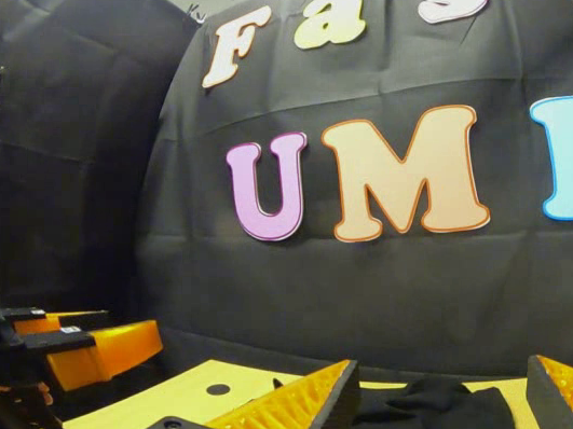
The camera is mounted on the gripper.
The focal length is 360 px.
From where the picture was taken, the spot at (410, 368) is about 683 mm away.
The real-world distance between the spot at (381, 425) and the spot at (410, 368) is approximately 291 mm.
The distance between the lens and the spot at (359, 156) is 785 mm.
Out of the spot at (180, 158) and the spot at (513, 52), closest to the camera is the spot at (513, 52).
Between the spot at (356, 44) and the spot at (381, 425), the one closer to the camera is the spot at (381, 425).
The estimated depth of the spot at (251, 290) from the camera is 936 mm.
